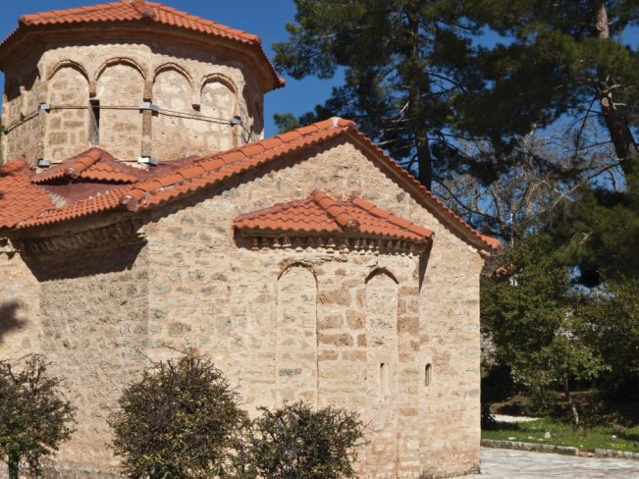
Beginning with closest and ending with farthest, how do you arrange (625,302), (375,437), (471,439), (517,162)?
1. (375,437)
2. (471,439)
3. (625,302)
4. (517,162)

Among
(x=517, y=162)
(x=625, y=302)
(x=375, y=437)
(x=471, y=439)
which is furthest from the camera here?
(x=517, y=162)

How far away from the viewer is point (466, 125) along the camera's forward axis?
20252 millimetres

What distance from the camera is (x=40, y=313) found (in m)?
10.9

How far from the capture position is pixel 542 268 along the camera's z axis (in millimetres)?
17792

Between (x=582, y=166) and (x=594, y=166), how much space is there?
0.60 metres

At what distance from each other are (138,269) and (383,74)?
15370mm

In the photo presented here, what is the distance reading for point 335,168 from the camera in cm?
1066

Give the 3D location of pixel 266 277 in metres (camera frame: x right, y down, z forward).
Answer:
(-0.65, 0.47, 9.59)

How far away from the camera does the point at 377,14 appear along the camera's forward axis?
21.8 meters

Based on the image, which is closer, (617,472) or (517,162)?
(617,472)

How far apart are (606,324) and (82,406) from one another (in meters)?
11.8

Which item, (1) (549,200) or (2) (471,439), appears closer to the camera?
(2) (471,439)

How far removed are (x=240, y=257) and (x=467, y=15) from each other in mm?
13170

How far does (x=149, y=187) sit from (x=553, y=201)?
46.9ft

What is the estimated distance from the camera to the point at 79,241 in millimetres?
10020

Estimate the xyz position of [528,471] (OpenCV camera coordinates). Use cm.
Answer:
(331, 367, 1215)

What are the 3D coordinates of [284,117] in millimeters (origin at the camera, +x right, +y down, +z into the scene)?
(-1117, -3880, 24391)

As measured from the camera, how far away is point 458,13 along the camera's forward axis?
71.2 feet

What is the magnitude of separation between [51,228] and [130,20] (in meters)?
3.82

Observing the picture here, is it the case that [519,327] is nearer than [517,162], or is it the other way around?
[519,327]

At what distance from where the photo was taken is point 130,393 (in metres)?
7.18

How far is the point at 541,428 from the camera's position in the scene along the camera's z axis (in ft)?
58.5
